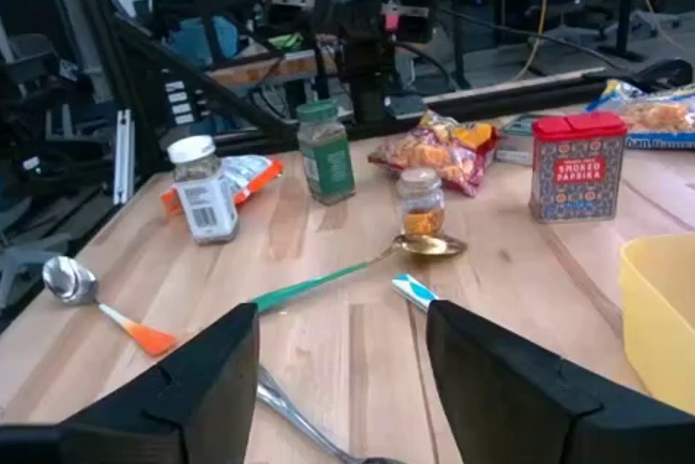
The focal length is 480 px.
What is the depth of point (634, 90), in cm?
55.7
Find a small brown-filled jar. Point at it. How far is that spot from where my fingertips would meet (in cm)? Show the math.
Where the fingertips would meet: pixel (353, 327), depth ≈ 10.9 cm
Small brown-filled jar: pixel (419, 183), depth ≈ 40.6 cm
Ahead = object depth − fingertip depth = 40.6 − 10.9 = 29.7 cm
Right of the fingertips ≈ 8.5 cm
Down from the fingertips ≈ -7.2 cm
Straight-line distance = √(ahead² + right² + down²) = √(29.7² + 8.5² + (-7.2)²) = 31.7 cm
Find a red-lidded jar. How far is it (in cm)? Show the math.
Position in the image: (578, 139)
Edge pixels: (575, 220), (580, 114)
Apparent span = √((580 − 575)² + (220 − 114)²) = 106 px
Real span ≈ 8.7 cm
Distance from the camera = focal length × real span ÷ apparent span = 480 × 8.7 ÷ 106 = 39.4 cm
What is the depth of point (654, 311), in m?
0.223
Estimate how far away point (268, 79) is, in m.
1.676
